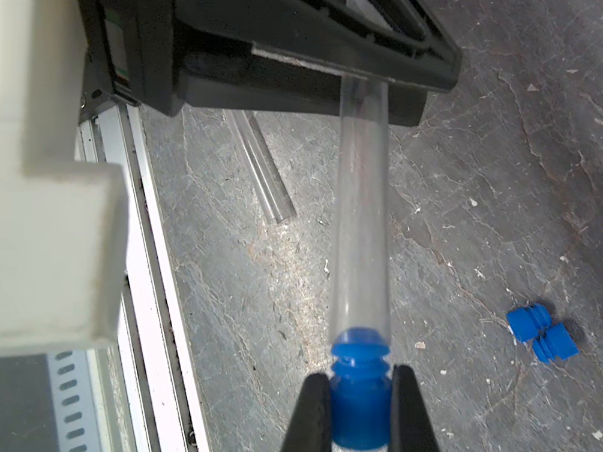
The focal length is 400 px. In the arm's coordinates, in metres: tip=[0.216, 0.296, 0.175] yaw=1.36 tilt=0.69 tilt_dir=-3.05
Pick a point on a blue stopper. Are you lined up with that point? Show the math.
Blue stopper: at (360, 412)
Spot straight below the gripper: (351, 406)
Offset right in the picture ~ 0.004 m
Offset up in the picture ~ 0.002 m
Picture right, in the arm's axes = (cos(yaw), sin(yaw)) = (cos(1.36), sin(1.36)) = (0.209, 0.978)
Picture up, in the arm's axes = (-sin(yaw), cos(yaw)) = (-0.978, 0.209)
Move = offset right * picture right + offset up * picture up = 0.004 * (0.209, 0.978) + 0.002 * (-0.978, 0.209) = (-0.001, 0.004) m
New position = tip + move = (0.216, 0.296) + (-0.001, 0.004) = (0.215, 0.300) m
Distance to move = sqrt((-0.001)**2 + 0.004**2) = 0.004 m
Lined up (within 0.02 m)? 0.004 < 0.02, so yes
